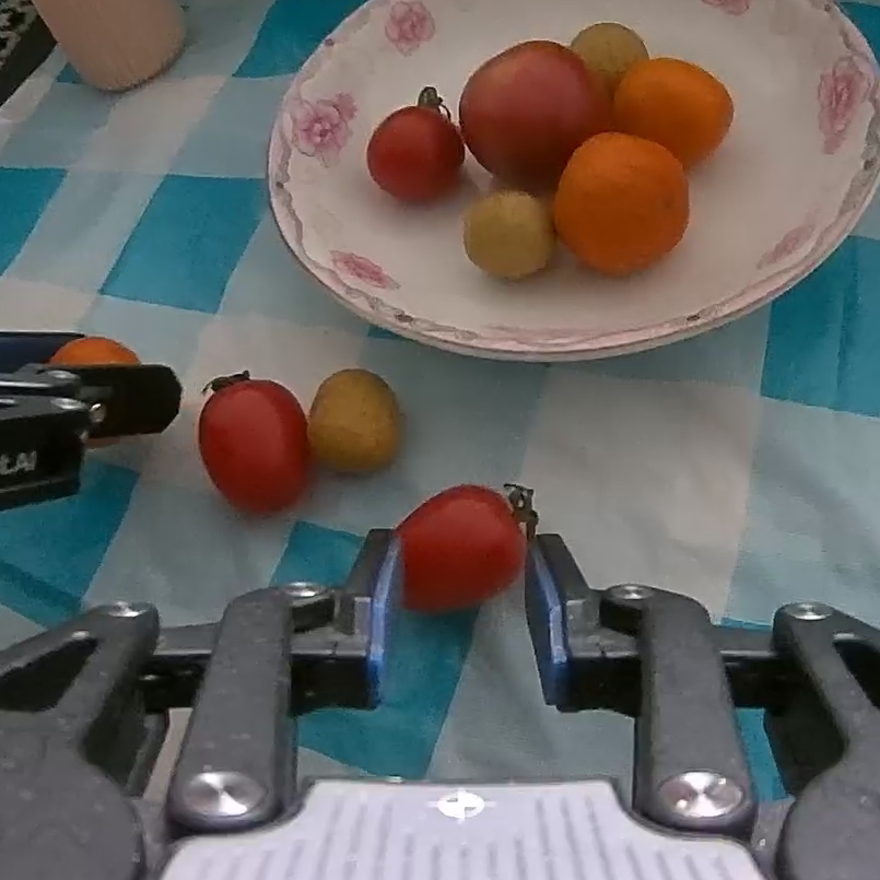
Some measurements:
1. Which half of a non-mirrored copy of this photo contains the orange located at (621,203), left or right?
right
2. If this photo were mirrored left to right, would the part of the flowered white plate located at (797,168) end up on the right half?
no
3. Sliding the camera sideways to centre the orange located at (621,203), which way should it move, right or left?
right
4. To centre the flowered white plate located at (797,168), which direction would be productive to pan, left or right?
right
